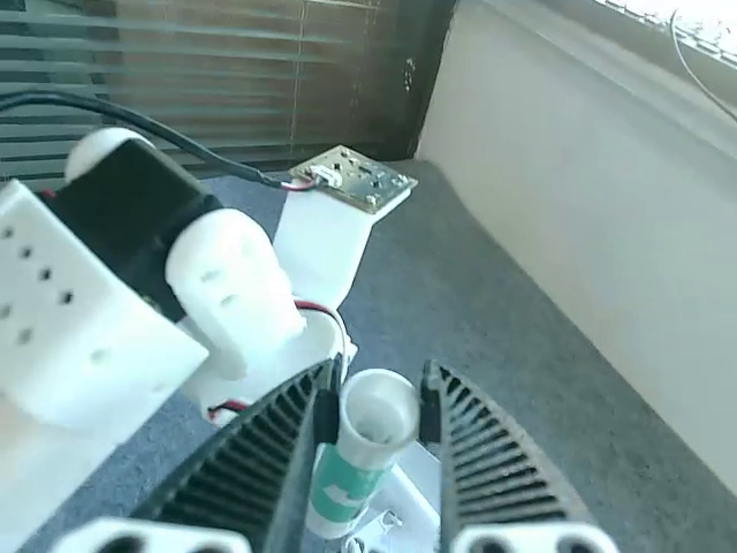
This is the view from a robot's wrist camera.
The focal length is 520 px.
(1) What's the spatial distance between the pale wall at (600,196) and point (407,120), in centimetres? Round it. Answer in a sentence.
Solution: The segment joining the pale wall at (600,196) and point (407,120) has a length of 36cm.
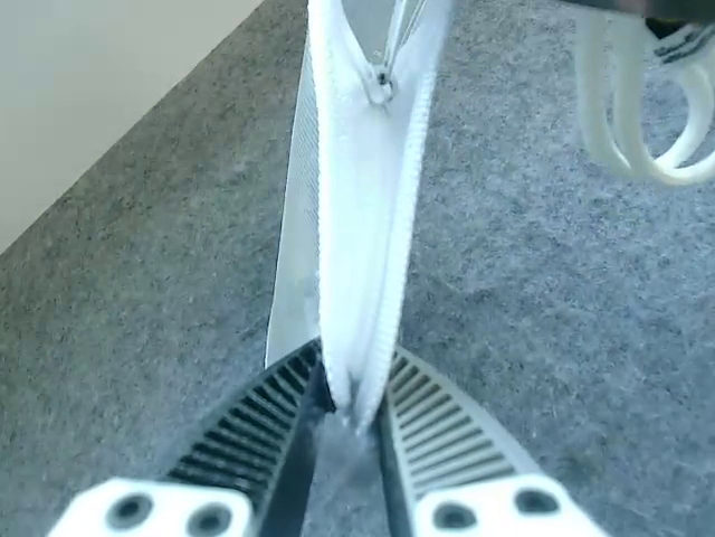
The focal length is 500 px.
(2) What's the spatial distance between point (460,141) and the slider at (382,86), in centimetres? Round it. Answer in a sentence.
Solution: The segment joining point (460,141) and the slider at (382,86) has a length of 19cm.
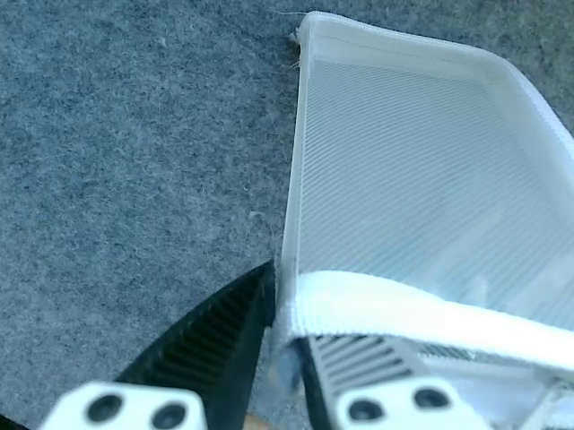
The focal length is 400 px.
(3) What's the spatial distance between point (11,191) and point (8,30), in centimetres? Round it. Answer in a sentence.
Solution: The segment joining point (11,191) and point (8,30) has a length of 10cm.
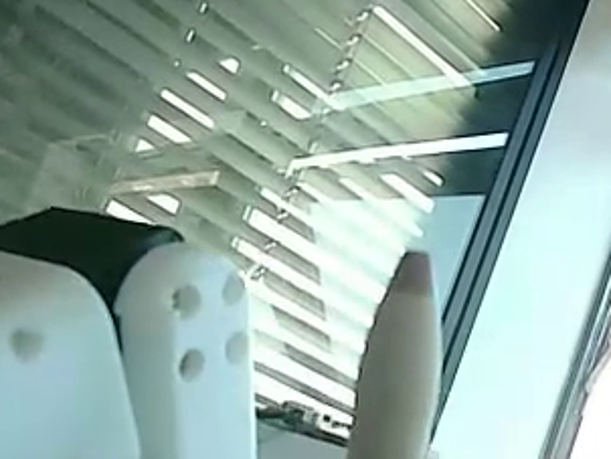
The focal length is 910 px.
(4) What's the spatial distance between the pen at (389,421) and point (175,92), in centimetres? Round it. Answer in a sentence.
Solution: The segment joining the pen at (389,421) and point (175,92) has a length of 65cm.
